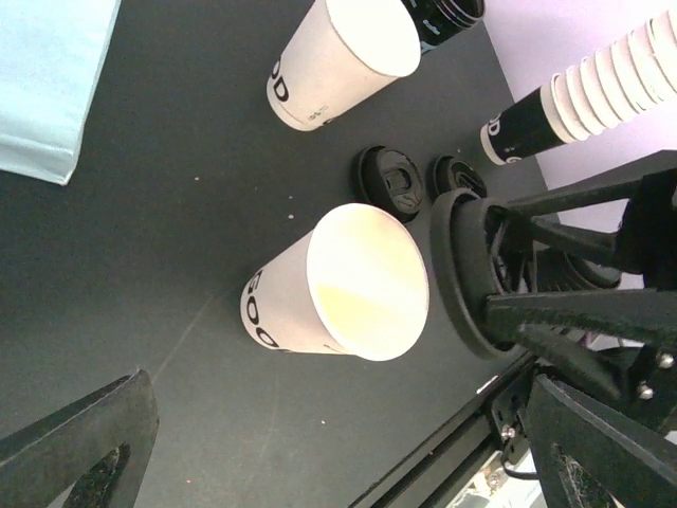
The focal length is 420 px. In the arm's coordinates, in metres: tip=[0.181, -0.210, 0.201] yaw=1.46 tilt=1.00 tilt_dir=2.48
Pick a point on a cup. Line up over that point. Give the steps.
Cup: pixel (344, 291)
Where the gripper would land: (132, 404)
Error right in the image ~ 0.102 m
Error up in the image ~ 0.071 m
Image right, in the arm's axes = (cos(yaw), sin(yaw)) = (cos(1.46), sin(1.46)) = (0.111, 0.994)
Image up, in the arm's axes = (-sin(yaw), cos(yaw)) = (-0.994, 0.111)
Move = error right * image right + error up * image up = 0.102 * (0.111, 0.994) + 0.071 * (-0.994, 0.111) = (-0.059, 0.109) m
Goal = tip + move = (0.181, -0.210) + (-0.059, 0.109) = (0.122, -0.101) m
Length of the move = sqrt((-0.059)**2 + 0.109**2) = 0.124 m
Lined up already (within 0.02 m)? 0.124 >= 0.02, so no
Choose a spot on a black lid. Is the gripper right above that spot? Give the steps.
Black lid: pixel (388, 180)
Where the gripper would land: (132, 404)
Error right in the image ~ 0.188 m
Error up in the image ~ 0.205 m
Image right, in the arm's axes = (cos(yaw), sin(yaw)) = (cos(1.46), sin(1.46)) = (0.111, 0.994)
Image up, in the arm's axes = (-sin(yaw), cos(yaw)) = (-0.994, 0.111)
Move = error right * image right + error up * image up = 0.188 * (0.111, 0.994) + 0.205 * (-0.994, 0.111) = (-0.183, 0.210) m
Goal = tip + move = (0.181, -0.210) + (-0.183, 0.210) = (-0.002, 0.000) m
Length of the move = sqrt((-0.183)**2 + 0.210**2) = 0.279 m
Lined up (within 0.02 m)? 0.279 >= 0.02, so no
